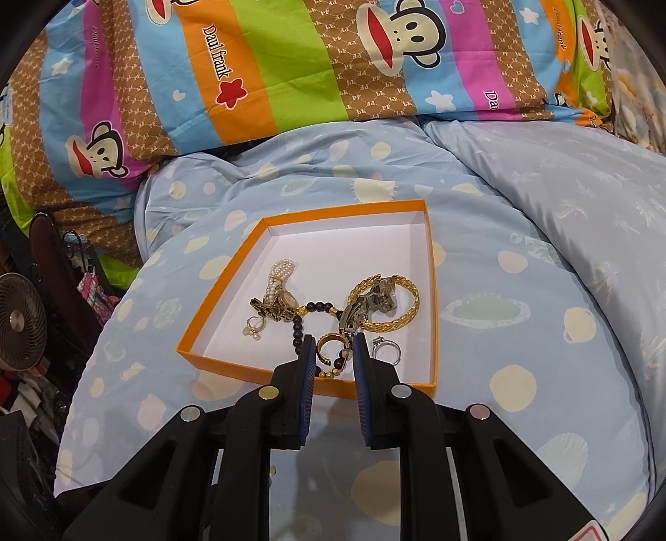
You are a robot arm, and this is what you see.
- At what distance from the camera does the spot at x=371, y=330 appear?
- 7.5 inches.
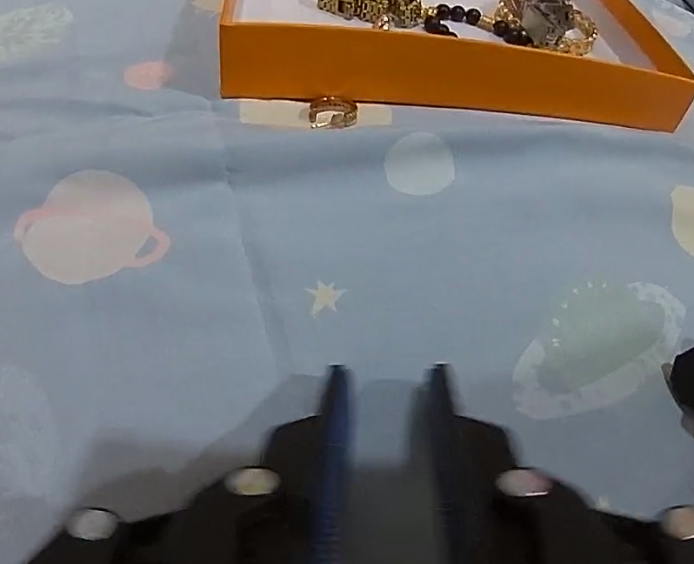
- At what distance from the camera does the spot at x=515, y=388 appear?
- 5.2 inches.
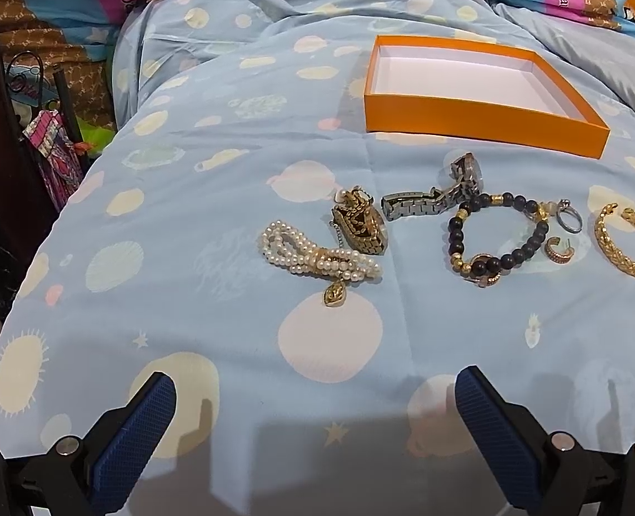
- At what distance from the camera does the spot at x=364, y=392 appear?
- 5.1 inches.
